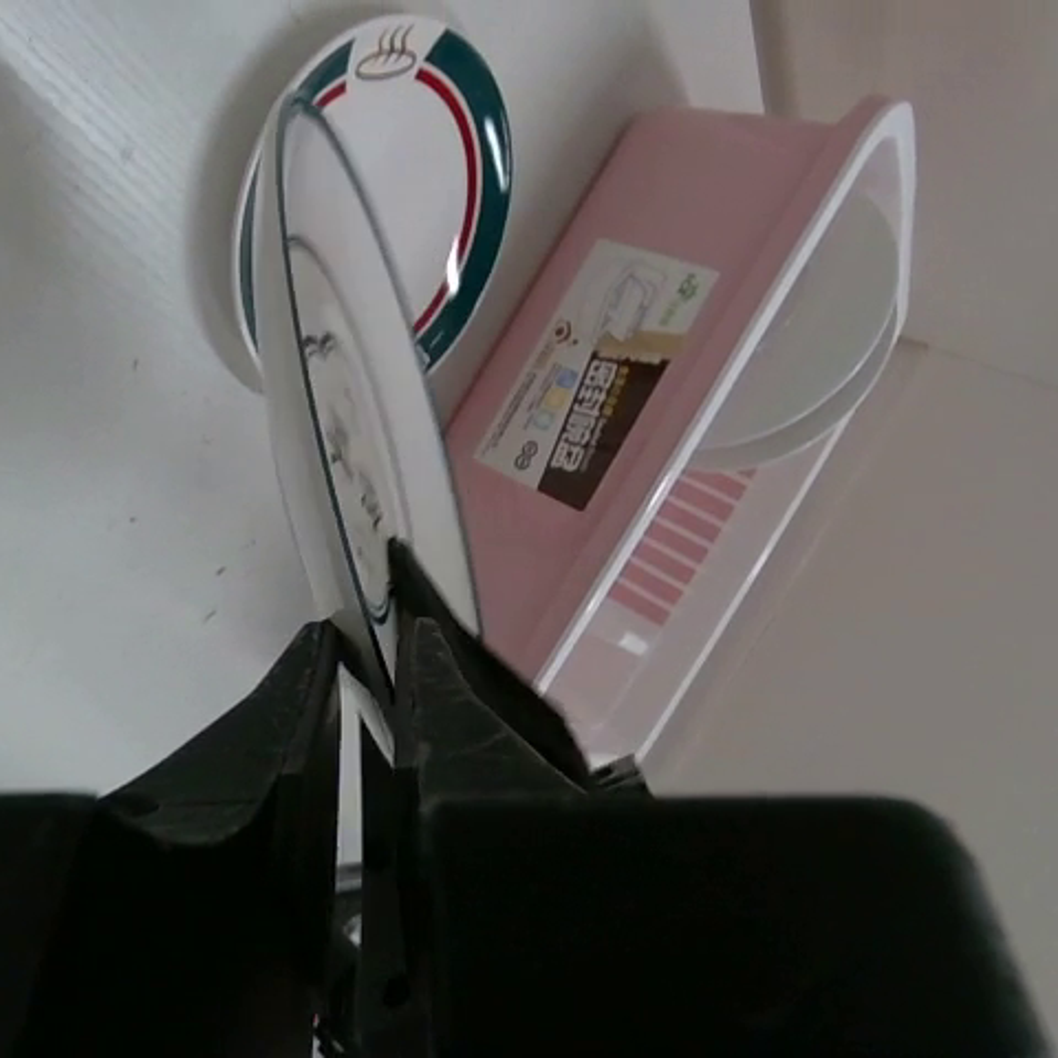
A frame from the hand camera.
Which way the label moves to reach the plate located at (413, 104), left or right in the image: left.
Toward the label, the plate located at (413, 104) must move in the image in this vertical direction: down.
